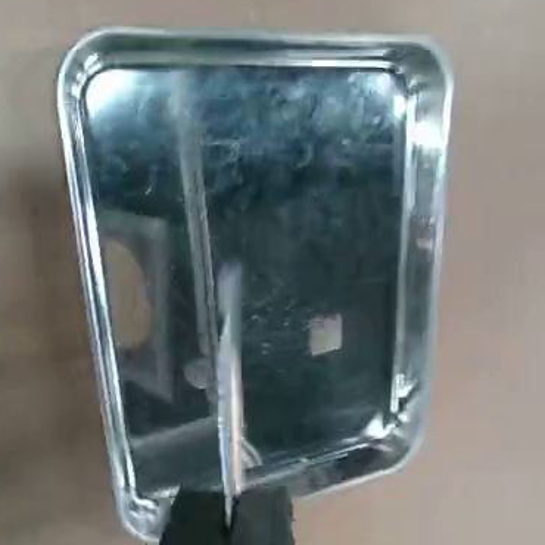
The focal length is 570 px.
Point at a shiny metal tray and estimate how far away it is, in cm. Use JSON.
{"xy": [283, 156], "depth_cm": 30.1}
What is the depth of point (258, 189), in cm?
30.1
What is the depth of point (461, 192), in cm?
35.8
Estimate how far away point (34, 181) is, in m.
0.257
